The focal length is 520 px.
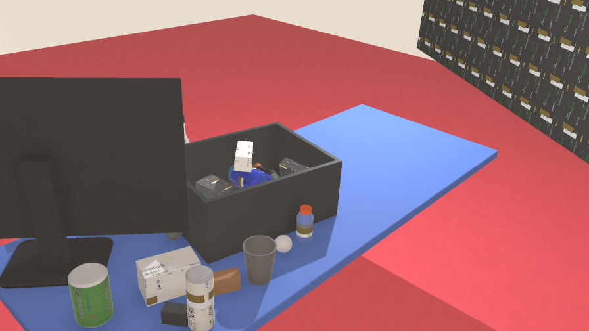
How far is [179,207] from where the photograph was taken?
117.1cm

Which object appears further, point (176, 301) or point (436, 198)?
point (436, 198)

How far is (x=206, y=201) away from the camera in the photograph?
1149 millimetres

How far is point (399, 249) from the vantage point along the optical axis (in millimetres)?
2563

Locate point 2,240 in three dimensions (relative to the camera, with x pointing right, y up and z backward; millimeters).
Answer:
(-1393, -359, -2469)

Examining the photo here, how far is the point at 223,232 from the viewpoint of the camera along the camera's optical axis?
3.975 ft

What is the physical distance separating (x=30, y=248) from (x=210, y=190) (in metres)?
0.449

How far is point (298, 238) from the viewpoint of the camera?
1321 mm

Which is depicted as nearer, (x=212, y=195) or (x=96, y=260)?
(x=96, y=260)

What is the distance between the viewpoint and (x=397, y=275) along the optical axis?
238.3cm

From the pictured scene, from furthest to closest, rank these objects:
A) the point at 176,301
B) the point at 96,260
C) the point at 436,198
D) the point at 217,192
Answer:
the point at 436,198 > the point at 217,192 > the point at 96,260 > the point at 176,301

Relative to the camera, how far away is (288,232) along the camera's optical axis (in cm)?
134.9

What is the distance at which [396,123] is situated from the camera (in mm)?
2050

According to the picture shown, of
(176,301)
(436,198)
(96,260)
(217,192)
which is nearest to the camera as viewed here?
(176,301)

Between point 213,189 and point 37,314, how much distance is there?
0.507 m

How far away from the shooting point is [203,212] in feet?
3.832

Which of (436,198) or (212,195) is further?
(436,198)

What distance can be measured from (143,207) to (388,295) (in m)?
1.410

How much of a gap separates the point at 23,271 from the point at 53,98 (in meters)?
0.415

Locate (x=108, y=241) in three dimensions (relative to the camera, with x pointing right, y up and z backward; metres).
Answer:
(-0.454, -0.186, -1.267)

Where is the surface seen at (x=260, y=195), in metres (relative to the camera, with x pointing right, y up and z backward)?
(-0.081, -0.071, -1.235)

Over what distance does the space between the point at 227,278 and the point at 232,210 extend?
160 mm

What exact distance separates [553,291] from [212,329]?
187.6cm
